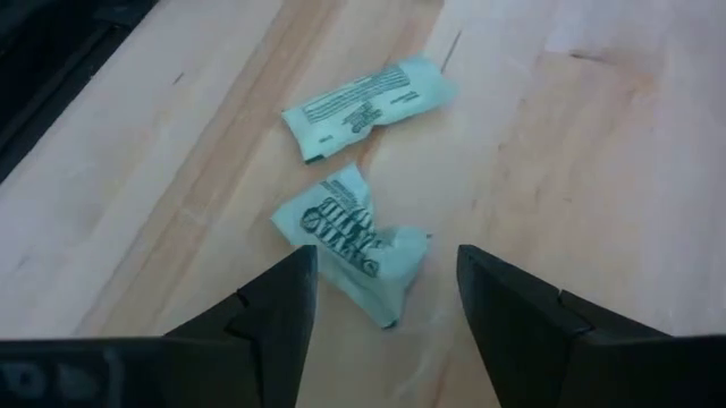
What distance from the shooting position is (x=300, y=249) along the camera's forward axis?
10.2 cm

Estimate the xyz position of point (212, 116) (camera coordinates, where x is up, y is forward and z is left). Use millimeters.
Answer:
(35, 151, 61)

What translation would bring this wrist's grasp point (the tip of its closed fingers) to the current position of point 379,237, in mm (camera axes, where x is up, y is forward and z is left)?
(7, 6, 5)

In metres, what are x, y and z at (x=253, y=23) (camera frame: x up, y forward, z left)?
(0.084, 0.172, 0.050)

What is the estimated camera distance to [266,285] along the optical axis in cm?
7.8

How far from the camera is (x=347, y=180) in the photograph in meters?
0.12

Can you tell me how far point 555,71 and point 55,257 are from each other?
19.9cm

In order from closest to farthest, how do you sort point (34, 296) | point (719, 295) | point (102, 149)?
point (719, 295), point (34, 296), point (102, 149)

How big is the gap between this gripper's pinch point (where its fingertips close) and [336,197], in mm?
29

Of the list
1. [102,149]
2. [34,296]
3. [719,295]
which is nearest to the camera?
[719,295]

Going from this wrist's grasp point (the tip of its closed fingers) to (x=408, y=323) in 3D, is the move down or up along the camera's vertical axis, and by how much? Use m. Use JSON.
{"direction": "down", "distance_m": 0.018}

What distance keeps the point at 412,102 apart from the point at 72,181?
137mm

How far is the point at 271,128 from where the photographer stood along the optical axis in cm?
14.5

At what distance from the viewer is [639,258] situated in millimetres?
110

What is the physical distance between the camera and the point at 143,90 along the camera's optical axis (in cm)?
16.2

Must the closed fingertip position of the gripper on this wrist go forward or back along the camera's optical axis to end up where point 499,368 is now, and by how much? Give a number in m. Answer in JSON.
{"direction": "back", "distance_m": 0.027}

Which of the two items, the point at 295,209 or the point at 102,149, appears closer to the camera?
the point at 295,209

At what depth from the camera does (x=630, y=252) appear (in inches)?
4.38

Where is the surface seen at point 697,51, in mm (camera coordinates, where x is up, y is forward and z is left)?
(57, 140, -128)

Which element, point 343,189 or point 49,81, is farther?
point 49,81

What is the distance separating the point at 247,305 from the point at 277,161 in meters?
0.08

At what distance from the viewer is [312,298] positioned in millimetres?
97

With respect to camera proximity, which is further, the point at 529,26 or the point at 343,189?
the point at 529,26

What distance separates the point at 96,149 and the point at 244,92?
6.5cm

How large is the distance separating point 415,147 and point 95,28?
0.17 m

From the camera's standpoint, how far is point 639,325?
6.2 centimetres

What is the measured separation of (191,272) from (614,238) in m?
0.14
